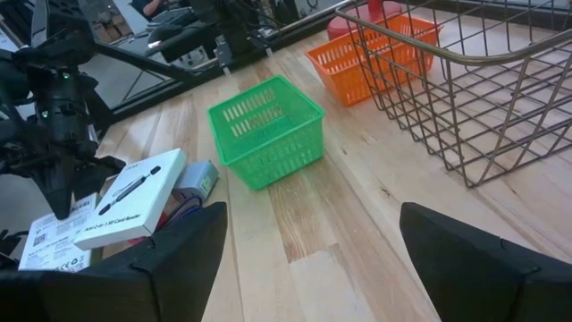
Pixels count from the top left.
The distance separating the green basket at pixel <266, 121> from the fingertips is 32.0 cm.
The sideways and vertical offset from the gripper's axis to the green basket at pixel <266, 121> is 4.1 cm to the left and 3.5 cm down.
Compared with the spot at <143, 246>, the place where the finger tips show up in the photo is higher.
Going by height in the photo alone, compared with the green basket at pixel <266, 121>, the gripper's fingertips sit lower.
